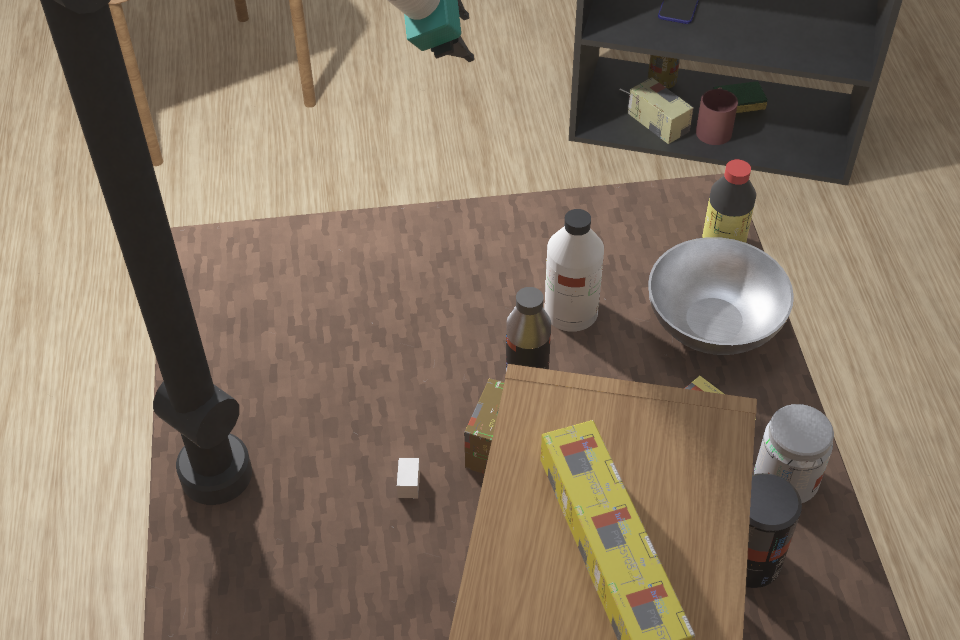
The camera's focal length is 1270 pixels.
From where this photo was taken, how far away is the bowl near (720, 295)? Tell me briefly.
Roughly 1.57 metres.
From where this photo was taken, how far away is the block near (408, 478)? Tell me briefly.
Roughly 1.38 metres.
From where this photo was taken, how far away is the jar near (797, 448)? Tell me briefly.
Roughly 1.31 metres.
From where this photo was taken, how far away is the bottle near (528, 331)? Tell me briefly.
Roughly 1.40 metres.
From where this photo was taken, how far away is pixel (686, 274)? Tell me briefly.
Roughly 1.58 metres.
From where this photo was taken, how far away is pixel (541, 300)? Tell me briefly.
Roughly 1.38 metres.
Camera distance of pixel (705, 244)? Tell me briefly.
Maybe 1.57 metres.
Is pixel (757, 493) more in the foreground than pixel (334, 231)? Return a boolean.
true
